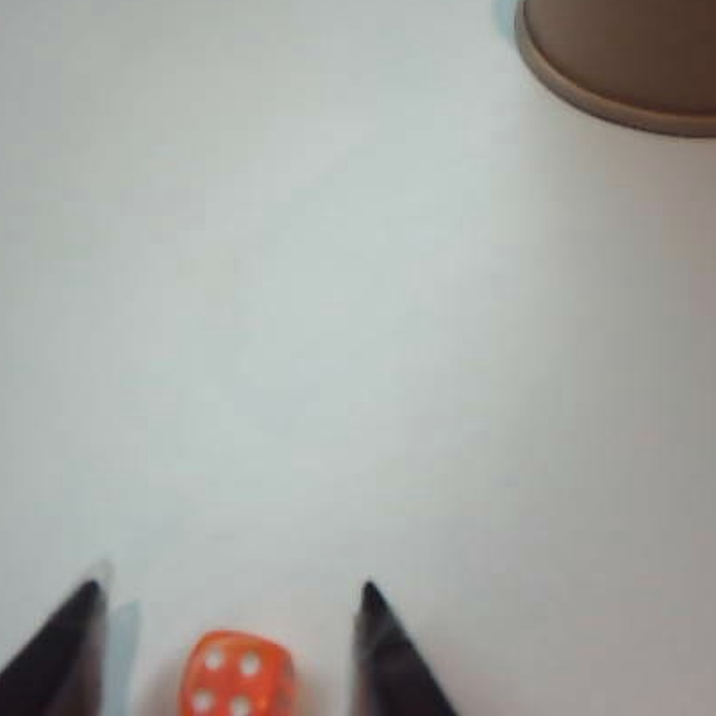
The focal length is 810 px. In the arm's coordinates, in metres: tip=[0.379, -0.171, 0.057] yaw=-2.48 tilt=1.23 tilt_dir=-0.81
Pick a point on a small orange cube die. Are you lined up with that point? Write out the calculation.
Small orange cube die: at (238, 672)
Where the gripper would land if it went straight down: (244, 632)
Error right in the image ≈ 0.001 m
Error up in the image ≈ -0.004 m
Image right, in the arm's axes = (cos(yaw), sin(yaw)) = (cos(-2.48), sin(-2.48)) = (-0.789, -0.614)
Image up, in the arm's axes = (-sin(yaw), cos(yaw)) = (0.614, -0.789)
Move = error right × image right + error up × image up = 0.001 × (-0.789, -0.614) + (-0.004) × (0.614, -0.789) = (-0.003, 0.003) m
Goal = tip + move = (0.379, -0.171) + (-0.003, 0.003) = (0.376, -0.168) m
Distance to move = √((-0.003)² + 0.003²) = 0.004 m
Lined up (within 0.02 m)? 0.004 < 0.02, so yes
